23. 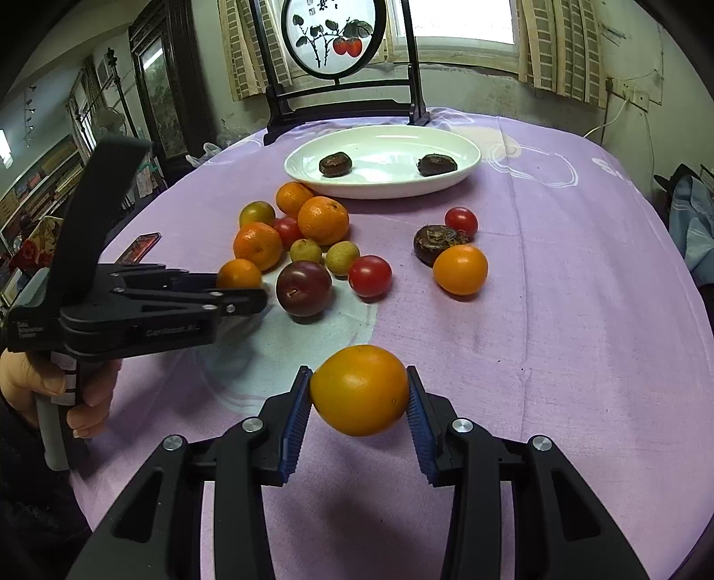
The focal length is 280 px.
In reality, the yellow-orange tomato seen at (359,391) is 3.7 centimeters wide.
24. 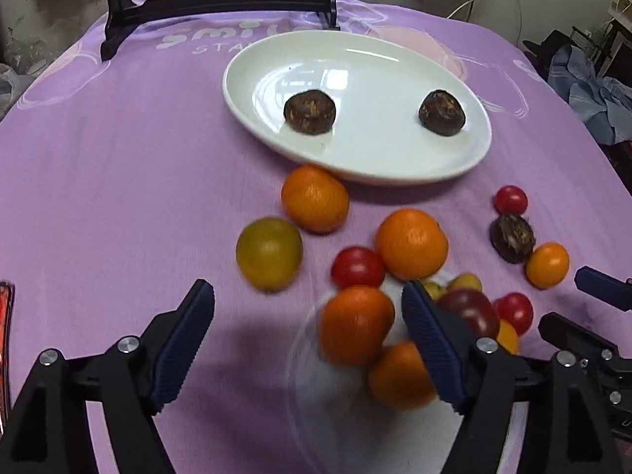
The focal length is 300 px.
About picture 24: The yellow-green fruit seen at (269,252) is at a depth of 15.4 centimeters.
